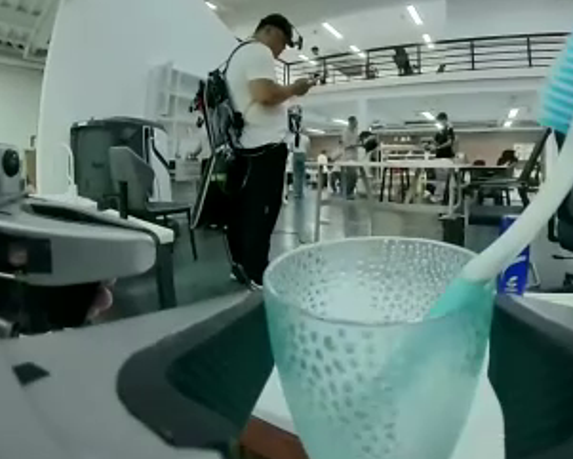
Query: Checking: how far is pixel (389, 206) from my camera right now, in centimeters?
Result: ~199 cm
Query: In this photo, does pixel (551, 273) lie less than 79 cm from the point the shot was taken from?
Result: No
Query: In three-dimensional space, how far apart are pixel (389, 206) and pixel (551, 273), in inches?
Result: ~48 in
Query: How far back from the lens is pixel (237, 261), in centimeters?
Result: ~175 cm
